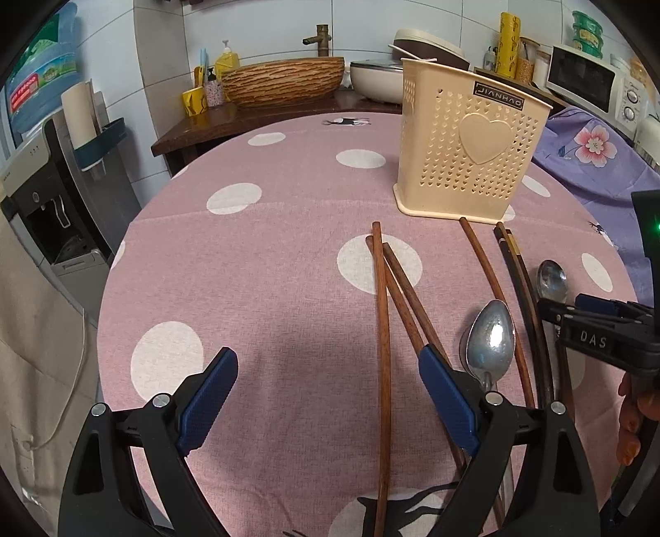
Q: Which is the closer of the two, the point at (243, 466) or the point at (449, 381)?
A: The point at (449, 381).
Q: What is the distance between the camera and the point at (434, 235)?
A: 9.0 inches.
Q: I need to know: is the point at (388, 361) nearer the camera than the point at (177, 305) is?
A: Yes.
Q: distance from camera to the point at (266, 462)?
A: 4.5 inches.
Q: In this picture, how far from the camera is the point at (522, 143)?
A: 6.3 inches.
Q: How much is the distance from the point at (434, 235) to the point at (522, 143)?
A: 5.3 inches.
